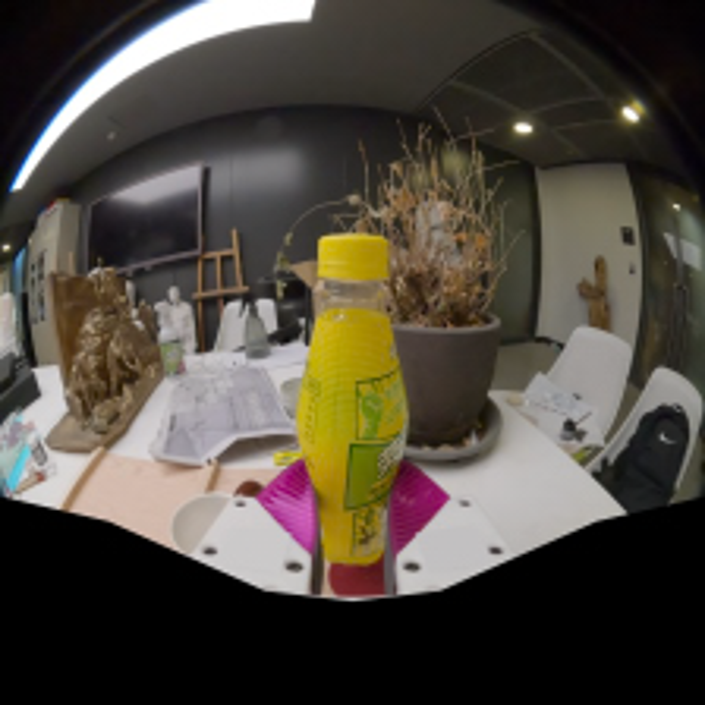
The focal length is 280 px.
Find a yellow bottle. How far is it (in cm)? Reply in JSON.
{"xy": [350, 413], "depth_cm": 10.0}
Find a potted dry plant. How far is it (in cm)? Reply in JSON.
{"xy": [454, 363], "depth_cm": 34.5}
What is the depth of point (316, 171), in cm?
208.0
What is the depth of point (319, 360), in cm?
10.2
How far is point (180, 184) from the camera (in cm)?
171.5
